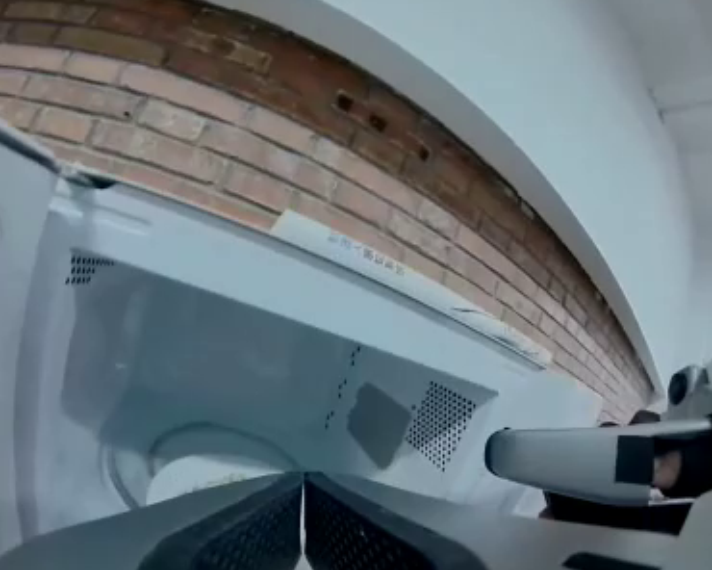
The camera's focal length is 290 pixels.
(1) Depth reading at pixel <87, 457>?
Solution: 5.7 inches
(2) the depth at pixel <430, 249>?
Solution: 24.9 inches
(3) Please tell me whether pixel <518, 413> or pixel <405, 95> is farther from the camera.
Solution: Pixel <405, 95>
(4) Camera-to-pixel <206, 309> range?
Solution: 13.1 inches
